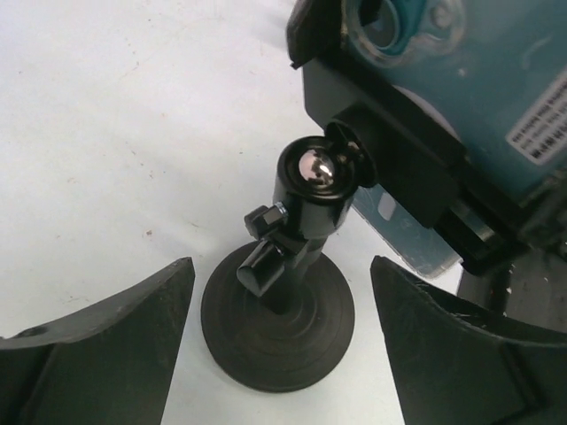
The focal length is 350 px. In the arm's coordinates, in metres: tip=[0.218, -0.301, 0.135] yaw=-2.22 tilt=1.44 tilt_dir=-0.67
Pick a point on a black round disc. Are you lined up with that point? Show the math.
Black round disc: at (275, 353)
Spot straight below the gripper: (282, 256)
Gap right in the image ≈ 0.011 m (measured parallel to the ground, though from here the point appears left of the landing spot)
Gap up in the image ≈ -0.018 m
Image right, in the arm's axes = (cos(yaw), sin(yaw)) = (cos(-2.22), sin(-2.22)) = (-0.605, -0.797)
Image up, in the arm's axes = (-sin(yaw), cos(yaw)) = (0.797, -0.605)
Move = gap right * image right + gap up * image up = 0.011 * (-0.605, -0.797) + (-0.018) * (0.797, -0.605) = (-0.021, 0.002) m
Goal = tip + move = (0.218, -0.301) + (-0.021, 0.002) = (0.197, -0.299) m
Distance to move = sqrt((-0.021)^2 + 0.002^2) = 0.021 m
Lined up (within 0.02 m)? 0.021 >= 0.02, so no
